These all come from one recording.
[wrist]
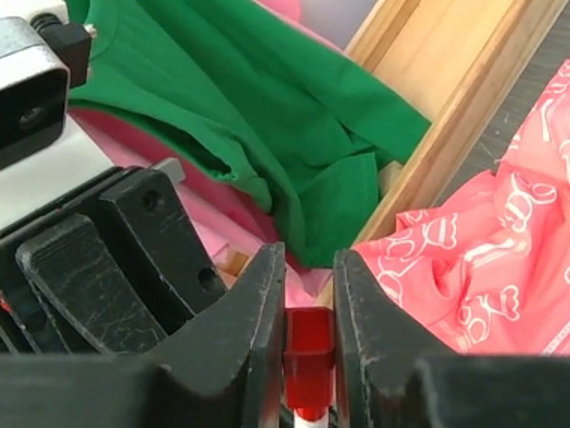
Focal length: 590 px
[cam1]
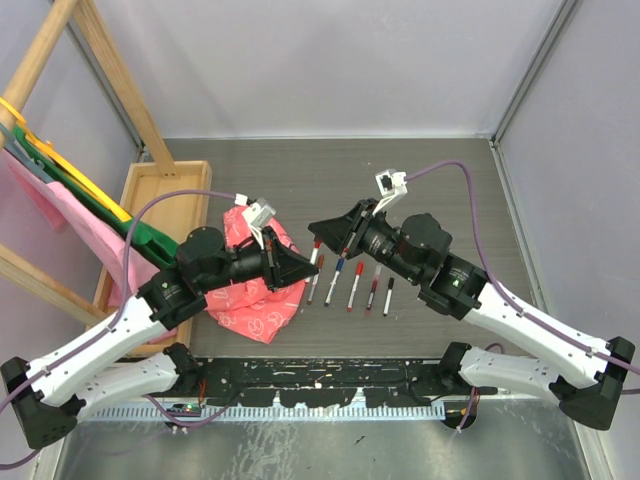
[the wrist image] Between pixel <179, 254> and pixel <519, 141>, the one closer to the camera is pixel <179, 254>.
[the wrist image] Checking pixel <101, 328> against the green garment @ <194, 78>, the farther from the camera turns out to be the green garment @ <194, 78>.
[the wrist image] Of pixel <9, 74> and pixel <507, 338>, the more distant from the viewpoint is pixel <507, 338>.
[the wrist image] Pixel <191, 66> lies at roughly 51 centimetres from the camera.
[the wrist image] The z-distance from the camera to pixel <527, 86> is 58 centimetres.
